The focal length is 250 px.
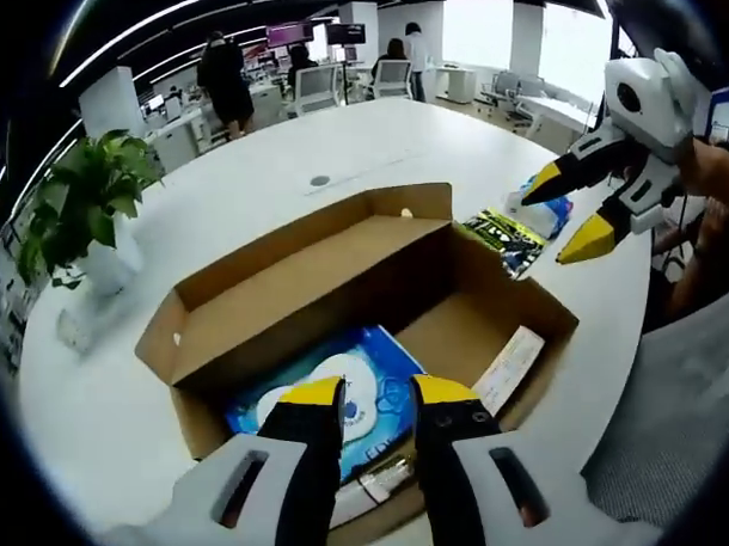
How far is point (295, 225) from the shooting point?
0.31 meters

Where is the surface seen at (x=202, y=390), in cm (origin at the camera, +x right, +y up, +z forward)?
(-13.4, -9.6, 16.0)

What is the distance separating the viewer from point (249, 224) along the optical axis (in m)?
0.40

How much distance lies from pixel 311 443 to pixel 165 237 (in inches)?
22.09

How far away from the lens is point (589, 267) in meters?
0.28

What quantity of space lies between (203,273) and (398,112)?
33.57 inches

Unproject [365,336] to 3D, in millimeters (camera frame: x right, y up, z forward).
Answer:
(0, -57, 223)

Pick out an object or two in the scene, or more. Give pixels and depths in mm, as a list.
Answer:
- table (227, 221): 416 mm
- foil sachet (507, 239): 329 mm
- open shoe box (347, 293): 200 mm

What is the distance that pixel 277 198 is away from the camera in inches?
17.49

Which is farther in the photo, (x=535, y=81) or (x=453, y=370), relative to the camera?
(x=535, y=81)

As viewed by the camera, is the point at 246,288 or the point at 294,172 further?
the point at 294,172

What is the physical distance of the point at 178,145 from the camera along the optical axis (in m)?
1.98

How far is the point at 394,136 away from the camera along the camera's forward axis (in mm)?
612

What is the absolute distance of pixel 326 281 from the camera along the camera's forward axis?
0.685 feet

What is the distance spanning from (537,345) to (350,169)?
46.1cm

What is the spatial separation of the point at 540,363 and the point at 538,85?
14.962ft

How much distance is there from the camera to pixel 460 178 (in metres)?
0.45

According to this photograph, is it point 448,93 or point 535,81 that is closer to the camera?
point 535,81
